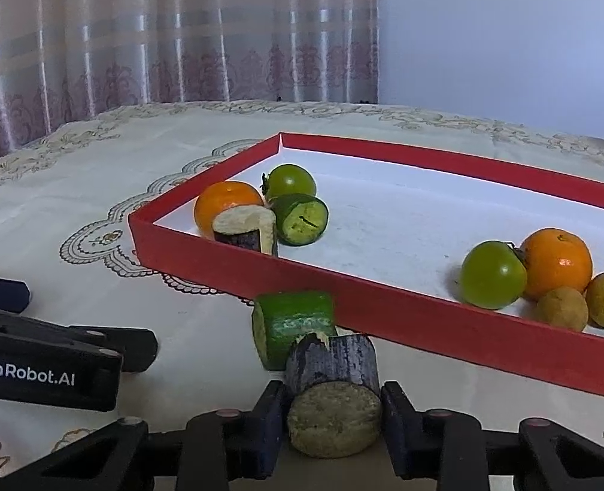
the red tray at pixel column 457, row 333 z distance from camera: 6.7 inches
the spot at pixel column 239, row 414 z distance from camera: 3.7 inches
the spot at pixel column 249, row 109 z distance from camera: 24.7 inches
